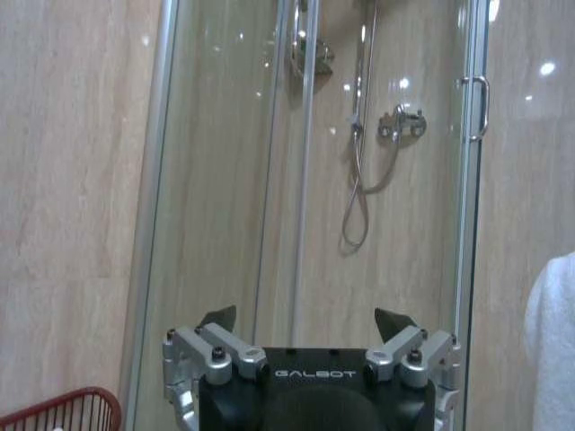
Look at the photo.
In this image, the depth of pixel (110, 357) is roughly seventy-one centimetres.
The photo places pixel (497, 298) at a depth of one hundred nine centimetres.
The nearer to the camera, of pixel (246, 49) and pixel (522, 41), is pixel (246, 49).
